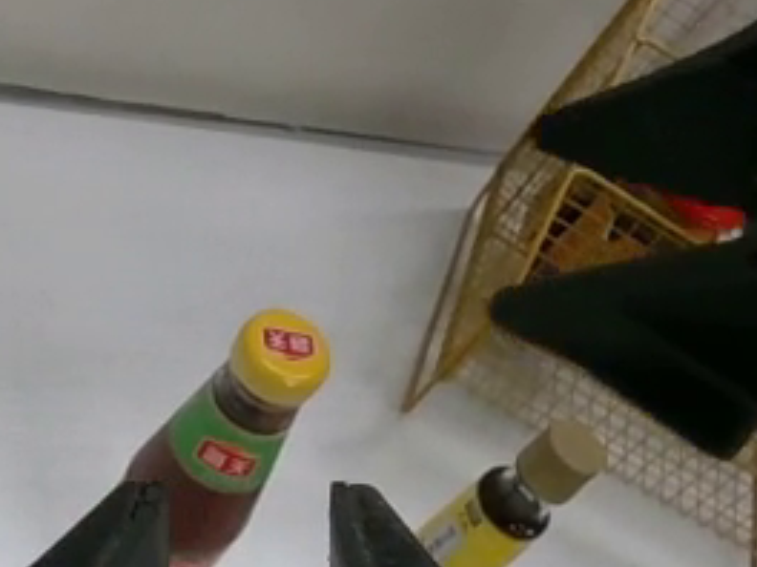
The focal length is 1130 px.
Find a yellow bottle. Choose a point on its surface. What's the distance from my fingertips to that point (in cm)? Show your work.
Where the fingertips would meet: at (247, 505), depth ≈ 14.9 cm
Yellow bottle: at (497, 516), depth ≈ 48.3 cm
Forward = object depth - fingertip depth = 48.3 - 14.9 = 33.4 cm
Right of the fingertips ≈ 9.4 cm
Down from the fingertips ≈ 4.2 cm
Distance = √(forward² + right² + down²) = √(33.4² + 9.4² + 4.2²) = 35.0 cm
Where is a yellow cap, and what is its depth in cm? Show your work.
Position in the image: (279, 350)
Edges: (236, 335), (326, 380)
Span in pixels = √((326 - 236)² + (380 - 335)²) = 101 px
Real span ≈ 3.3 cm
Distance = focal length · real span / span in pixels = 1130 · 3.3 / 101 = 36.9 cm
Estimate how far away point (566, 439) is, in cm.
46.1
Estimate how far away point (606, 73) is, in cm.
63.0
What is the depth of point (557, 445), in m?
0.457
